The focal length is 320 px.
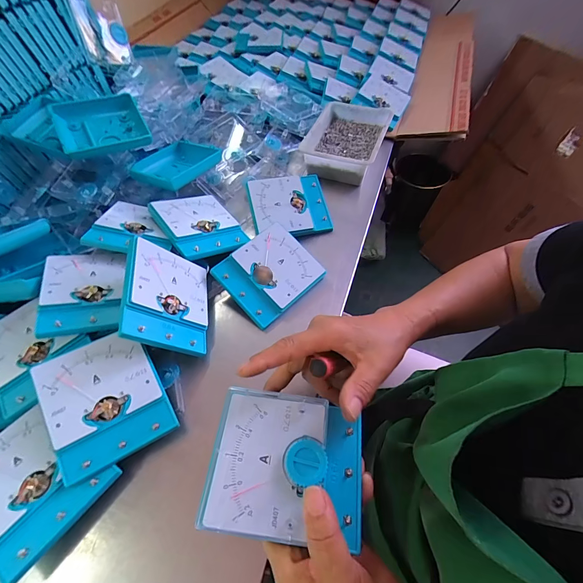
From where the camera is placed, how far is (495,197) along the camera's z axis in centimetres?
123.5

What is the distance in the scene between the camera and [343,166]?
1.682 ft

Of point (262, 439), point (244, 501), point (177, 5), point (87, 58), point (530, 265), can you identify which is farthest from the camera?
point (177, 5)

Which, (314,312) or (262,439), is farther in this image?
(314,312)

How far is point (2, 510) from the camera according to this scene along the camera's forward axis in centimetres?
26.0

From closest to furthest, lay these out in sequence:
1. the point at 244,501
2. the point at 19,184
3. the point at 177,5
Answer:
the point at 244,501 < the point at 19,184 < the point at 177,5

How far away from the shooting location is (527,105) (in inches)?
43.34

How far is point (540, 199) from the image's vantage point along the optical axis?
3.591 feet

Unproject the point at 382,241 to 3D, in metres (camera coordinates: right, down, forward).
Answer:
(0.389, -0.212, 1.379)

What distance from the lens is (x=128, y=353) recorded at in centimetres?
31.9

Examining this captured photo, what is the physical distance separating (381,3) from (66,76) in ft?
2.909

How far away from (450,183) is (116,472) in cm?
142.4

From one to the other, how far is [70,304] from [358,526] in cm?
33.4

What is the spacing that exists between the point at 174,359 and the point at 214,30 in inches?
37.90

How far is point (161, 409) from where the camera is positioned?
308mm

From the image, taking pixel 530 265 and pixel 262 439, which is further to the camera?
pixel 530 265

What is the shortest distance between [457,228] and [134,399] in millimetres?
1409

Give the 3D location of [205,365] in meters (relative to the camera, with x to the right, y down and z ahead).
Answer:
(-0.098, 0.085, 0.367)

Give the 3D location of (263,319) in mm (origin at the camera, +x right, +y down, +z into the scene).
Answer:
(-33, 34, 385)

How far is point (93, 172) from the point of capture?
51.3 centimetres

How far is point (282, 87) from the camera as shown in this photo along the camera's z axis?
623 millimetres

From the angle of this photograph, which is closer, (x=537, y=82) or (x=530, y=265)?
(x=530, y=265)

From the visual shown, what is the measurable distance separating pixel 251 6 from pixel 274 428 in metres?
1.184
